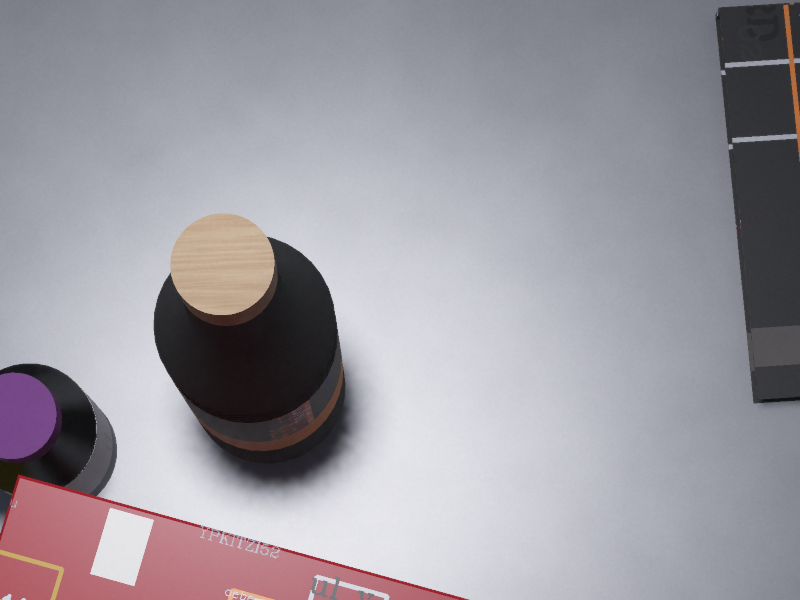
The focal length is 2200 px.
**What's the camera's distance to pixel (x=73, y=552)? Report lengths in inches.**
In camera coordinates, pixel (x=73, y=552) has a depth of 22.2 in.

**Along the viewing direction, how far away is the bottle at (x=250, y=340)? Report lengths in inches.**
The z-distance from the camera to the bottle at (x=250, y=340) is 26.5 in.

**From the camera, how far is pixel (x=442, y=583)? Report lengths in inches.**
Measured from the camera, pixel (x=442, y=583) is 33.3 in away.

**Report the depth value at pixel (x=749, y=314). Report lengths in inches.**
The depth of pixel (x=749, y=314) is 33.6 in.

**Please report the distance between the lens and pixel (x=255, y=400). Report lengths in inches.**
By my estimate, pixel (x=255, y=400) is 28.0 in from the camera.

